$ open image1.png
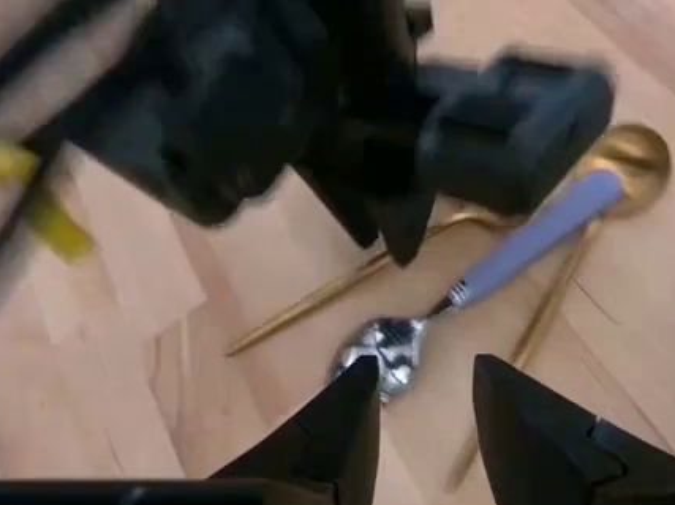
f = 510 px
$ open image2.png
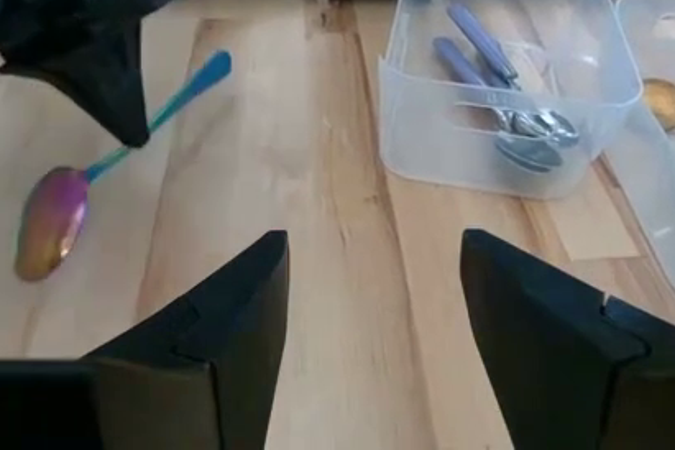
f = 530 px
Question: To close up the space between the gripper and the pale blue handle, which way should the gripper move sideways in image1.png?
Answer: right

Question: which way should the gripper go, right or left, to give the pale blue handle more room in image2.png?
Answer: right

